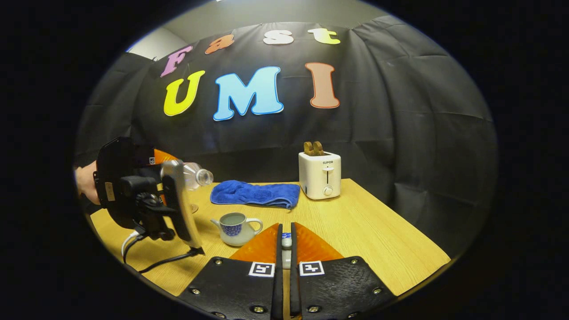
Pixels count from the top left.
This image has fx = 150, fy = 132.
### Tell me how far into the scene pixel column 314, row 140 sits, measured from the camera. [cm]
~65.1 cm

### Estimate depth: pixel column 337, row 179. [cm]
~44.9 cm

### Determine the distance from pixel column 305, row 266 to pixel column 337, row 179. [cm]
~41.8 cm

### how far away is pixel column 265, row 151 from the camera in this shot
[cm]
~66.0 cm

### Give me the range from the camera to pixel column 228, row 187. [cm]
~53.8 cm

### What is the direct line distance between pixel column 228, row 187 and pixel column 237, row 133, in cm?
~29.6 cm

